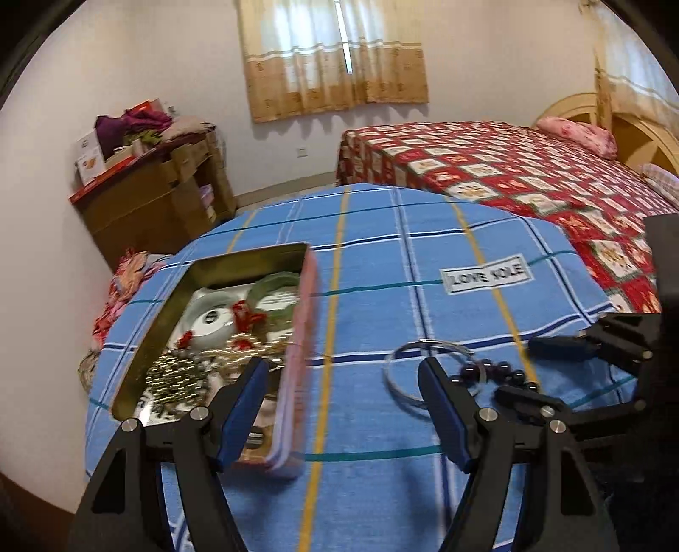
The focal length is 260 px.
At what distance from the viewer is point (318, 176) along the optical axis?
216.5 cm

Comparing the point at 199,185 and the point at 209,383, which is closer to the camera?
the point at 209,383

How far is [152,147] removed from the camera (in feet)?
3.24

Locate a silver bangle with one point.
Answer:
(407, 373)

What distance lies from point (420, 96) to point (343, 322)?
2404 millimetres

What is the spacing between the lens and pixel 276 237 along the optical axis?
34.6 cm

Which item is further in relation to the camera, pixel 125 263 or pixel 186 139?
pixel 186 139

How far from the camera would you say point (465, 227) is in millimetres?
290

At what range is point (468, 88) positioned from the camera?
1.72 metres

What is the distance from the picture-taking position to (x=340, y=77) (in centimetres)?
154.5

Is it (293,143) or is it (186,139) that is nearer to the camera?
(186,139)

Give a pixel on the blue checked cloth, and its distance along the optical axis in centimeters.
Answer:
[373,297], 24.4 centimeters

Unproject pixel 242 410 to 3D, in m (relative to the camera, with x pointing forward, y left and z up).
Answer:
(0.083, 0.036, -0.043)

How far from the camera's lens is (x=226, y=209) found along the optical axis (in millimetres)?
1825

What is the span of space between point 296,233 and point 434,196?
0.709 ft

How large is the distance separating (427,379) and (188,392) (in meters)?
0.18

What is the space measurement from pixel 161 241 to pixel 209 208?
62.9 cm

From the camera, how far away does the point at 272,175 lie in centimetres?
207.2

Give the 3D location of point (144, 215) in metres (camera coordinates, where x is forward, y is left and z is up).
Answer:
(0.916, 0.917, 0.361)
